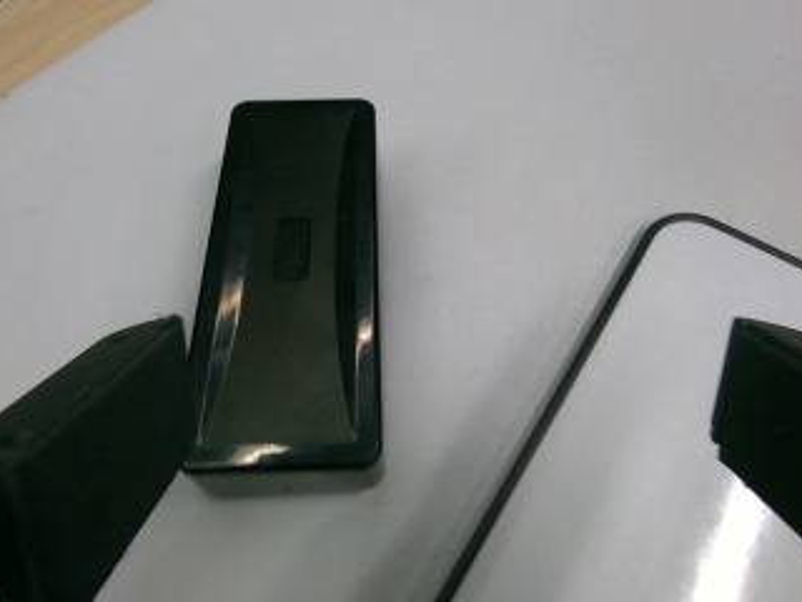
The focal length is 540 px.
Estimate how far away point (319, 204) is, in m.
0.163
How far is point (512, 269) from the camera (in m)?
0.186
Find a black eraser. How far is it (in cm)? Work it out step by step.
Pixel: (286, 284)
Edges: (201, 285), (377, 285)
Size in the image = 377 − 201 = 176 px
Physical size ≈ 4.8 cm
Depth = focal length × physical size / size in the image = 540 × 4.8 / 176 = 14.7 cm
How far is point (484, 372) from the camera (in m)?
0.167
